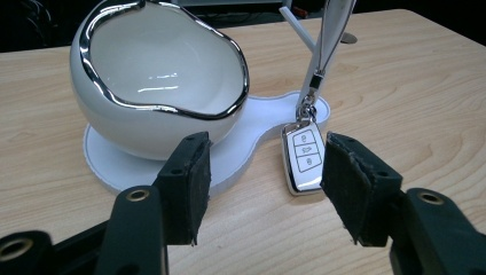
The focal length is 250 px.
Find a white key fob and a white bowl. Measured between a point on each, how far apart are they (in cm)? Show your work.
White key fob: pixel (303, 143), depth ≈ 22.6 cm
White bowl: pixel (159, 70), depth ≈ 23.8 cm
Offset in the image plane ≈ 15.1 cm
Depth offset = 23.8 − 22.6 = 1.2 cm
Distance = √(offset in the image plane² + depth offset²) = √(15.1² + 1.2²) = 15.1 cm
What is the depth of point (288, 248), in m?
0.191
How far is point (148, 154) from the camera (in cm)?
18.3
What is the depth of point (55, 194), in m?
0.207
